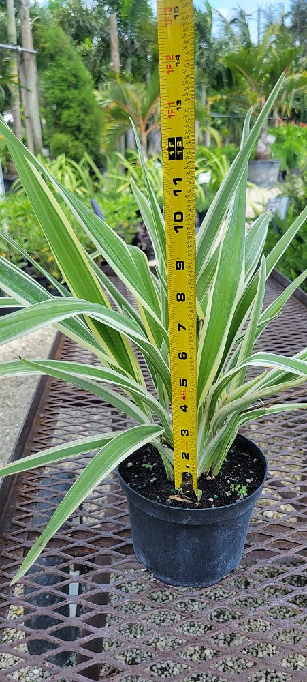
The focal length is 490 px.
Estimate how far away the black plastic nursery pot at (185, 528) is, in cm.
64.3
